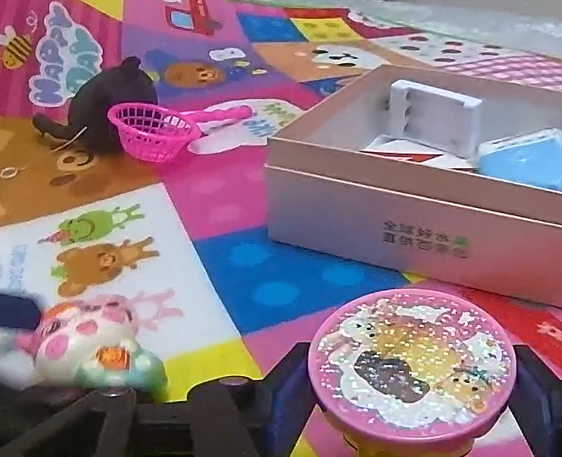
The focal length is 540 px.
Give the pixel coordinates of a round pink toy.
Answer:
(409, 366)

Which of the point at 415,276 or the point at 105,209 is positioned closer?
the point at 415,276

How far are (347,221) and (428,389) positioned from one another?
19.7 centimetres

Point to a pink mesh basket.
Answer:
(154, 131)

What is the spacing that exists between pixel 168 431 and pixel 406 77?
1.341 ft

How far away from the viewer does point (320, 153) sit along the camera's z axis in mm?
300

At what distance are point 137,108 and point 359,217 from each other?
0.260 metres

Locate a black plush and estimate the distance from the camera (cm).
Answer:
[107, 96], 45.2 cm

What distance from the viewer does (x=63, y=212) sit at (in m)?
0.396

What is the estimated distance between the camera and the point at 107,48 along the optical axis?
25.47 inches

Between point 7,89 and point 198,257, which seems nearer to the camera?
point 198,257

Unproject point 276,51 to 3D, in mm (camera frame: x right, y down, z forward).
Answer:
(-13, -255, 772)

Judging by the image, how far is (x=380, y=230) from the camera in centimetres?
29.9

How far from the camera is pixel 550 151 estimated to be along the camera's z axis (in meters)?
0.312

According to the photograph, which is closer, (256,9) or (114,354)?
(114,354)

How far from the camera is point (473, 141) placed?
412 mm

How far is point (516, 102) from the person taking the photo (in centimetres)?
40.3

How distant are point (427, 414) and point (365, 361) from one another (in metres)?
0.020

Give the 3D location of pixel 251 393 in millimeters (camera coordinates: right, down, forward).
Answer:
(-7, 32, 105)

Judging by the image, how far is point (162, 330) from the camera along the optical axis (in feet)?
0.898

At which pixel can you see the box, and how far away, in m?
(438,236), 0.282 m
